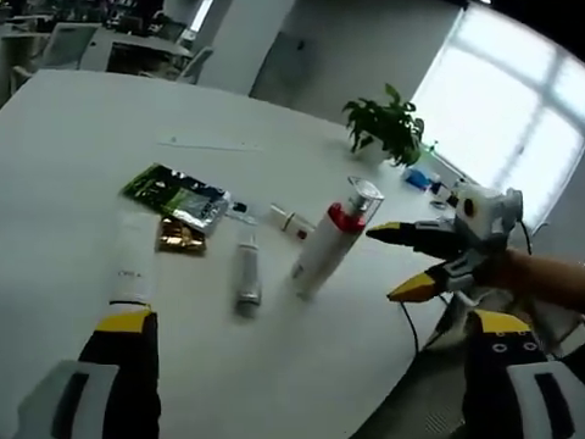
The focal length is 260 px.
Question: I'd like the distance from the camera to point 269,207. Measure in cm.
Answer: 47.4 cm

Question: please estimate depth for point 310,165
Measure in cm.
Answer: 75.2 cm

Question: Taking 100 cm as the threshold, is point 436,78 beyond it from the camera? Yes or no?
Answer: yes

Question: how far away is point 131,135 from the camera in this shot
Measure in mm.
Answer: 445 mm

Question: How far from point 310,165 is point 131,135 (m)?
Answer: 0.502 m

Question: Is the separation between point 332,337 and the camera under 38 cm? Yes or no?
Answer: yes

